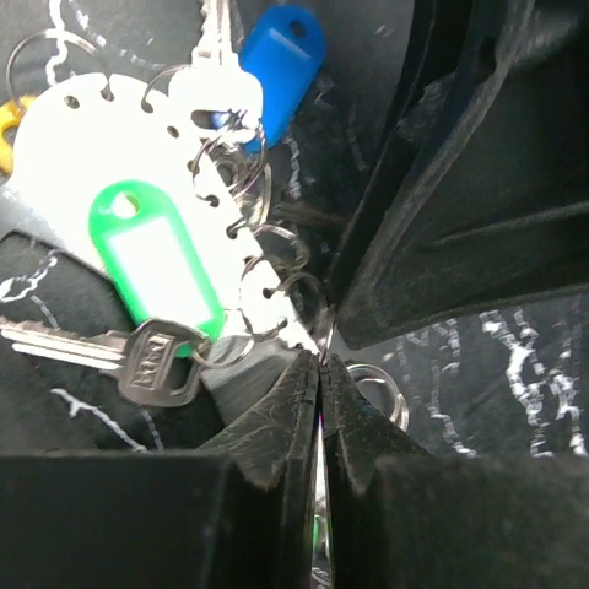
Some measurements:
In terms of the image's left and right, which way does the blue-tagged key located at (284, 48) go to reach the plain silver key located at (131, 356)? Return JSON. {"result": "left"}
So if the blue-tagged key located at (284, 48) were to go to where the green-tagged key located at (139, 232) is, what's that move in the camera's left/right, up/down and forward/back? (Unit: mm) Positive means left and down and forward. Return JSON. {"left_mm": 34, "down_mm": 57, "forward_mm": -25}
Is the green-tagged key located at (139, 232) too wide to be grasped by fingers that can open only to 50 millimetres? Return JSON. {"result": false}
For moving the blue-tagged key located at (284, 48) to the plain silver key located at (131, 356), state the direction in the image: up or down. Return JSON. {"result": "down"}
